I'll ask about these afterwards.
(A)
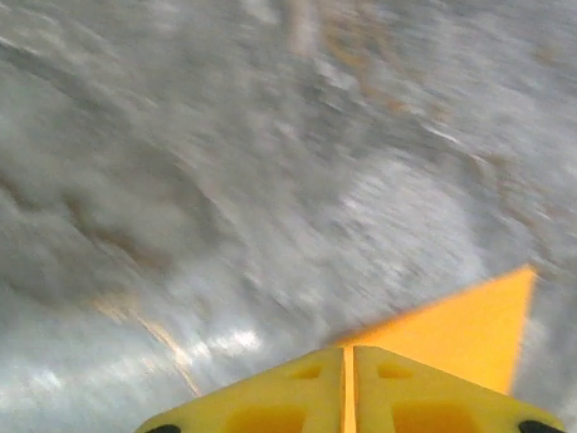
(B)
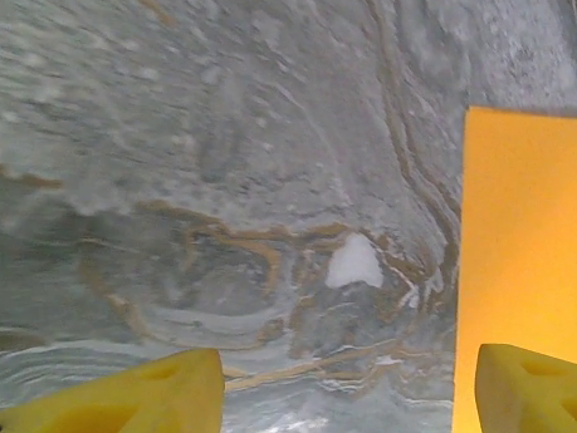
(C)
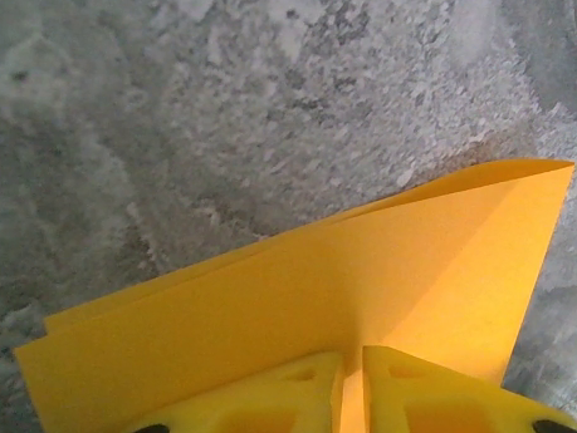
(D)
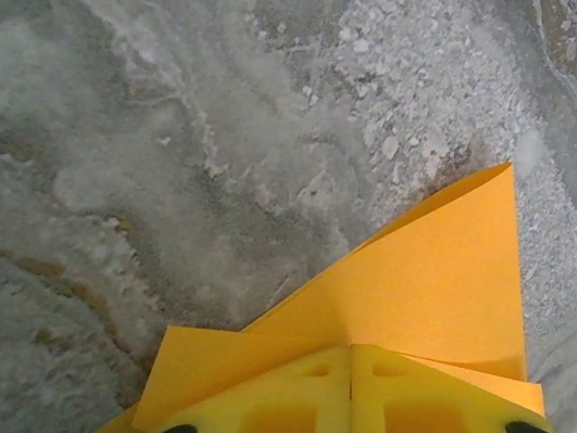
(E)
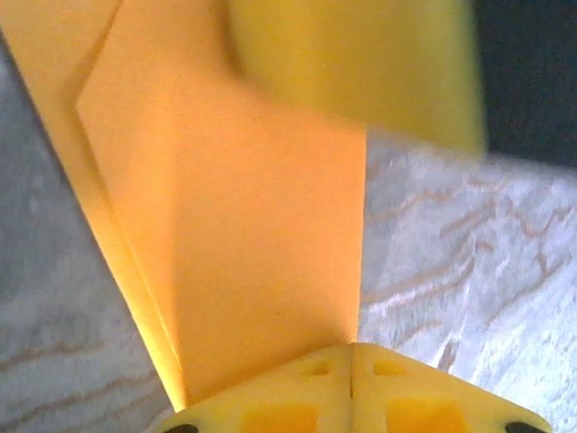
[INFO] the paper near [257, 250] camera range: 82 mm
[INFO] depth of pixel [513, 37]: 44 mm
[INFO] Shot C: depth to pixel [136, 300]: 61 mm
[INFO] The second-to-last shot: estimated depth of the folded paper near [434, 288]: 102 mm
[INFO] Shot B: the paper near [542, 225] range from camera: 198 mm
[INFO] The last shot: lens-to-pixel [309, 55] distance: 60 mm
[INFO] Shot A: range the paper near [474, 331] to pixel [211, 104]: 130 mm
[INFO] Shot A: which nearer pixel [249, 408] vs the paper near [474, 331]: pixel [249, 408]
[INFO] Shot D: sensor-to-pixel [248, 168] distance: 73 mm
